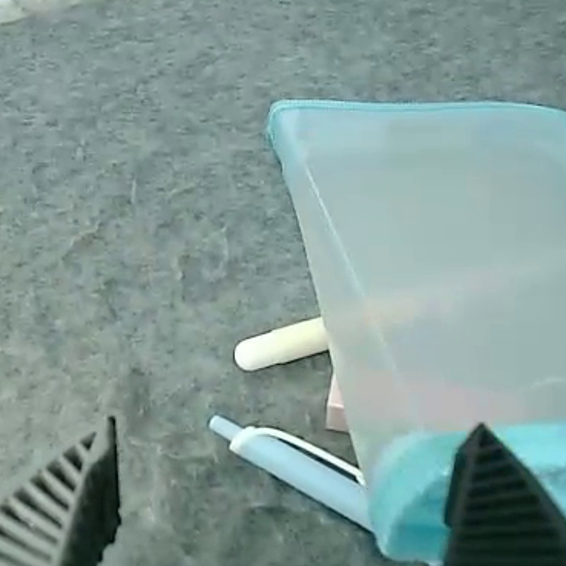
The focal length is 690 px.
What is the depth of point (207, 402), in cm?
22.5
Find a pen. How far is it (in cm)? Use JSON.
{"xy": [312, 468], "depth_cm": 20.2}
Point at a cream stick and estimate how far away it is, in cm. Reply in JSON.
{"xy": [283, 347], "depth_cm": 22.9}
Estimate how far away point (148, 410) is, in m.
0.23
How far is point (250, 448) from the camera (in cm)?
20.9
